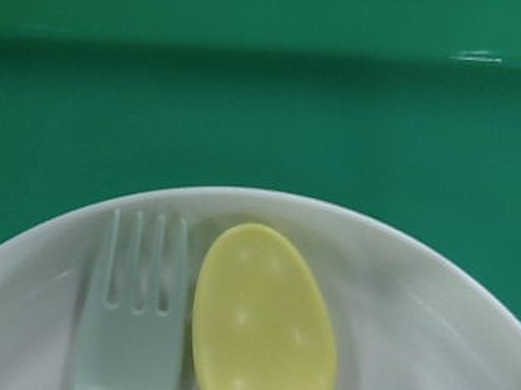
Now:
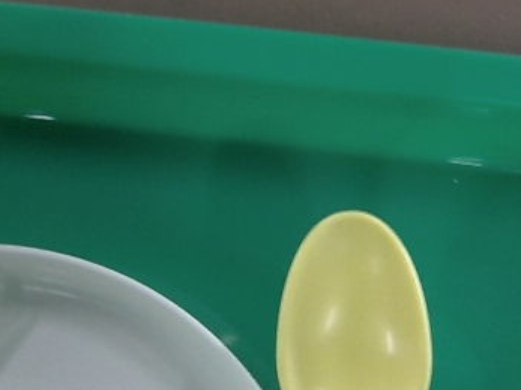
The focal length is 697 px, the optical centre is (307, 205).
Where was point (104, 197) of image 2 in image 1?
[296, 130]
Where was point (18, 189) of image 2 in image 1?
[198, 129]
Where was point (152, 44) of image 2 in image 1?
out of view
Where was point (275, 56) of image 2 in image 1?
out of view
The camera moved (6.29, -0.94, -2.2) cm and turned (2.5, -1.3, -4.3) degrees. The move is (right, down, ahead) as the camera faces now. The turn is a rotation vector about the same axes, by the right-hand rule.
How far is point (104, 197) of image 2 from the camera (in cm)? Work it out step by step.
Match in image 1: (296, 130)
Lens distortion: small
Corrected for the turn = (296, 130) rotated by (-2.5, 1.3, 4.3) degrees = (316, 161)
Parallax in x = 316 - 104 = 212 px
Pixels from centre = 316 - 307 = 9 px
Depth = (focal length * move right - pixels from centre * move ahead) / parallax = (697 * 6.29 - 9 * (-2.2)) / 212 = (4384.13 - (-19.8)) / 212 = 4403.93 / 212 = 20.8 cm
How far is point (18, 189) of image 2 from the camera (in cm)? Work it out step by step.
Match in image 1: (198, 129)
Lens distortion: small
Corrected for the turn = (198, 129) rotated by (-2.5, 1.3, 4.3) degrees = (219, 153)
Parallax in x = 219 - 18 = 201 px
Pixels from centre = 219 - 307 = -88 px
Depth = (focal length * move right - pixels from centre * move ahead) / parallax = (697 * 6.29 - (-88) * (-2.2)) / 201 = (4384.13 - 193.6) / 201 = 4190.53 / 201 = 20.8 cm
